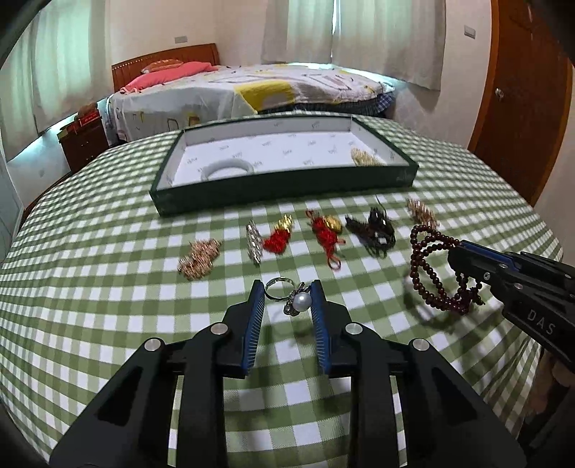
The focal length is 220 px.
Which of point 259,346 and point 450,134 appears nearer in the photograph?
point 259,346

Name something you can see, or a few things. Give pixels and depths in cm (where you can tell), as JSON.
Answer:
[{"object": "gold link bracelet", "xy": [422, 212]}, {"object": "checked bench", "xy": [107, 288], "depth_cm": 14.9}, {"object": "red tassel charm", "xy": [278, 236], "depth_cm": 18.9}, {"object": "pearl ring", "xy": [293, 296]}, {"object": "red knotted-cord charm", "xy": [325, 232]}, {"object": "shallow green tray", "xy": [287, 185], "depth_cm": 22.8}]

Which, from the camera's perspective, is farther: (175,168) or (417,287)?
(175,168)

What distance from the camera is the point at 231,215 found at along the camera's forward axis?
220mm

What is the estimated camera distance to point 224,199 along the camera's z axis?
22.3cm

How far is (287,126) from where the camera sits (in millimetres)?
377

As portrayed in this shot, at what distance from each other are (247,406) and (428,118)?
1.865m

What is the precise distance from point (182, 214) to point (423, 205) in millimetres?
274

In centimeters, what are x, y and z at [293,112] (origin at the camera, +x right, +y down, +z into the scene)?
(1.6, -32.2, 53.7)

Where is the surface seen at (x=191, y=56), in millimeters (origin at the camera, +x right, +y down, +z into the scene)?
(-1123, -2063, 1797)

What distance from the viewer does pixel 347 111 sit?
95.4 cm

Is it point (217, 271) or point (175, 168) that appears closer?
point (217, 271)

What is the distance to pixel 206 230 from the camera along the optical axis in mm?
204

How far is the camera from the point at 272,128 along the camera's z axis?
0.372 m

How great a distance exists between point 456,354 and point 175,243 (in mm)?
261

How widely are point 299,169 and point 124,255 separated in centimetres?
20.0

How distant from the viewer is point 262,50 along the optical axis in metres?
1.657

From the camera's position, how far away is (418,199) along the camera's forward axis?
25.1 centimetres
